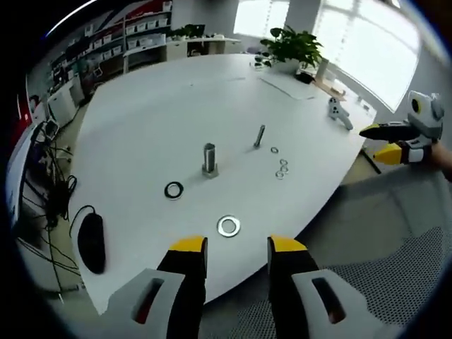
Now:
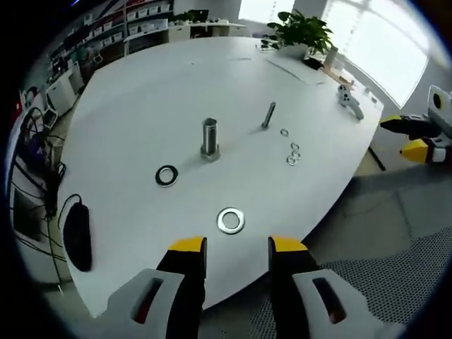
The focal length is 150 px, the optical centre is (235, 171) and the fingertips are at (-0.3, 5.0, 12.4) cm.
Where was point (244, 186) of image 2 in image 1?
[240, 198]
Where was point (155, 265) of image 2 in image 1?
[156, 266]
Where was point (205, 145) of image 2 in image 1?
[205, 165]
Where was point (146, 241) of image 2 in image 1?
[156, 246]
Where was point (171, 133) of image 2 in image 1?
[175, 153]
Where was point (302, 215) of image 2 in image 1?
[291, 221]
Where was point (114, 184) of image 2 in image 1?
[125, 197]
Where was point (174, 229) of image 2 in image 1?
[180, 235]
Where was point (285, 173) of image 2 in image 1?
[275, 186]
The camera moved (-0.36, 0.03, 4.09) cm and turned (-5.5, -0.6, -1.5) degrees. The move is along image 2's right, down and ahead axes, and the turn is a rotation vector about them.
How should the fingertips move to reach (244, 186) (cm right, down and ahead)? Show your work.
In image 1: (240, 198)
Lens distortion: small
With the camera's turn undone = (240, 198) rotated by (5.5, 0.6, 1.5) degrees = (241, 183)
Shift in x = 241 − 244 = -3 px, too small to triangulate
Estimated depth ≈ 21.4 cm
Right of the camera = (x − centre x) × depth ÷ focal length = (244 − 235) × 21.4 ÷ 150 = 1.3 cm
Down from the camera = (y − centre y) × depth ÷ focal length = (186 − 171) × 21.4 ÷ 150 = 2.1 cm
From the fingertips = (right, down, depth) − fingertips = (1.3, 2.1, 21.4) − (-0.3, 5.0, 12.4) = (1.6, -2.9, 9.0) cm
Would the fingertips close on that exact spot? no
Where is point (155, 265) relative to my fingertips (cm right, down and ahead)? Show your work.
In image 1: (156, 266)
Lens distortion: noticeable, but triangulation still works here
With the camera's turn undone = (156, 266) rotated by (5.5, 0.6, 1.5) degrees = (160, 245)
Shift in y = 245 − 265 = -20 px
Pixels from centre = 245 − 171 = 74 px
Depth = (focal length × move down − pixels from centre × move ahead) ÷ shift = (150 × 0.03 − 74 × 4.09) ÷ (-20) = (4.5 − 302.66) ÷ (-20) = -298.16 ÷ (-20) = 14.9 cm
Right of the camera ≈ -10.6 cm
Down from the camera ≈ 12.5 cm
From the fingertips = (right, down, depth) − fingertips = (-10.6, 12.5, 14.9) − (-0.3, 5.0, 12.4) = (-10.3, 7.5, 2.5) cm
Would the fingertips close on that exact spot? no
